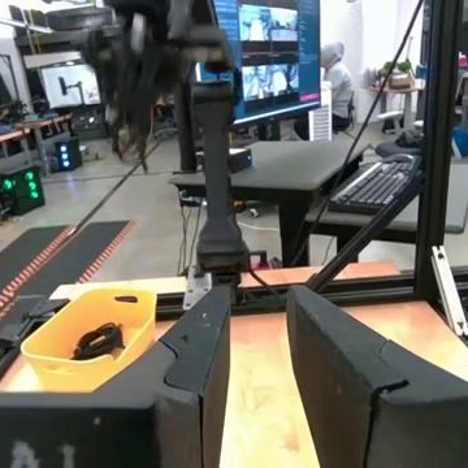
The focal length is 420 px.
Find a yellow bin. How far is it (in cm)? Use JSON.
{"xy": [118, 306], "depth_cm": 73.5}
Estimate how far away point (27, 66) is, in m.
5.355
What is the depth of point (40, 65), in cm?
538.2
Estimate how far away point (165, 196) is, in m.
4.498
